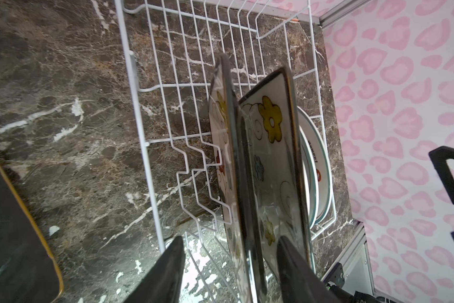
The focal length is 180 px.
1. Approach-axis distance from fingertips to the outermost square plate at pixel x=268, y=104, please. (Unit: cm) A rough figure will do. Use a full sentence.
The along-axis distance from the fingertips to the outermost square plate at pixel x=268, y=104 works out to 10 centimetres.
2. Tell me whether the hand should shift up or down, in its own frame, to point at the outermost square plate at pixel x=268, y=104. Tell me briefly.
Shift up.
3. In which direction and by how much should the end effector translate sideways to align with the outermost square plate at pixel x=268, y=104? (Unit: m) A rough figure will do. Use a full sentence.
The side offset from the fingertips to the outermost square plate at pixel x=268, y=104 works out to 0.03 metres right.
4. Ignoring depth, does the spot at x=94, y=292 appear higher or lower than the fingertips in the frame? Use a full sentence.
In the frame, the spot at x=94, y=292 appears lower than the fingertips.
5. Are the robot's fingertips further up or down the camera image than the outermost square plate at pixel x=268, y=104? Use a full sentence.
In the camera image, the robot's fingertips appear further down.
